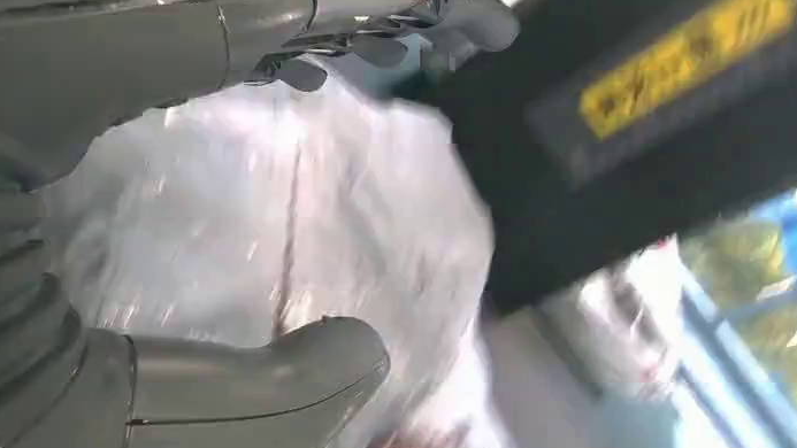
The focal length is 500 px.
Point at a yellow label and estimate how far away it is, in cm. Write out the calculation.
Pixel: (750, 16)
Endpoints: (673, 30), (703, 80)
Size in the image = √((703 − 673)² + (80 − 30)²) = 58 px
Physical size ≈ 2.8 cm
Depth = focal length × physical size ÷ size in the image = 500 × 2.8 ÷ 58 = 24.1 cm
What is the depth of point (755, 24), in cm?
22.4
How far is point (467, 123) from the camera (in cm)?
30.6
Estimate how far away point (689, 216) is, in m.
0.259
